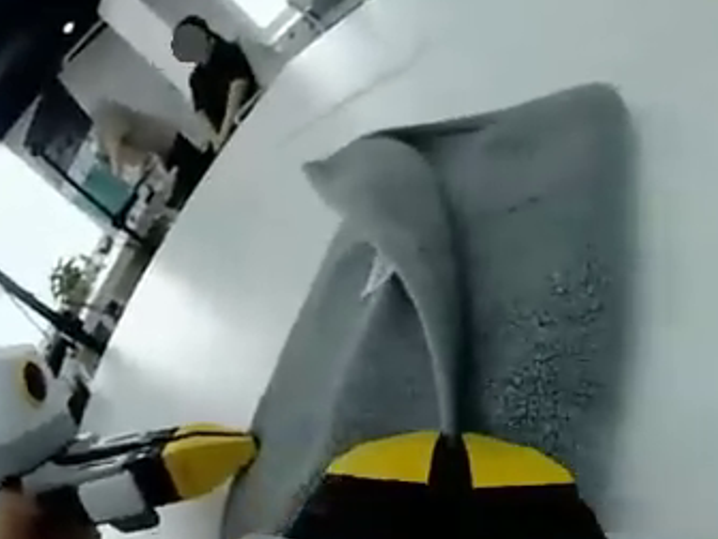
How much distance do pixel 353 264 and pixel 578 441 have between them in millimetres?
154

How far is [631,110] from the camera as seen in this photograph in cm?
16.9

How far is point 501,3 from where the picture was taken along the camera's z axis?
0.366 m

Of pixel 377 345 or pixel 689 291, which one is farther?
pixel 377 345

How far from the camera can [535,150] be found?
0.570 feet

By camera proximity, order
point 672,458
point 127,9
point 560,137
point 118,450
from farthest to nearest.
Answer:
point 127,9, point 118,450, point 560,137, point 672,458

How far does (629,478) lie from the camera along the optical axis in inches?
3.85

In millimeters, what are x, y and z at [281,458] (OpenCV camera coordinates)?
(-38, 87, 195)

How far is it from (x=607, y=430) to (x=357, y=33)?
0.855 meters

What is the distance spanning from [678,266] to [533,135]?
8.9cm

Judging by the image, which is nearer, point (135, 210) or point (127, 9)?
point (135, 210)

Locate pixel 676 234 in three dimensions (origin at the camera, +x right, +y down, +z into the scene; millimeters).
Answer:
(105, -10, 124)

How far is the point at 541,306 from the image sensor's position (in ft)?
0.435

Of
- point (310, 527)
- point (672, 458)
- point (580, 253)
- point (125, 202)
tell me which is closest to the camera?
point (310, 527)

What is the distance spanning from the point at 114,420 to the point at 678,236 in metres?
0.619

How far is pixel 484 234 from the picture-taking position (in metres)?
0.162

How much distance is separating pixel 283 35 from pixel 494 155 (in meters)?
3.251

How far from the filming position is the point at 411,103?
1.182ft

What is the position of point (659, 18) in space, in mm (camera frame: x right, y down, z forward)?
(165, -141, 184)

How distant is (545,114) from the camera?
185 mm

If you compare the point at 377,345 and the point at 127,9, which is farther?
the point at 127,9

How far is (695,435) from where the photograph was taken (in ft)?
0.293
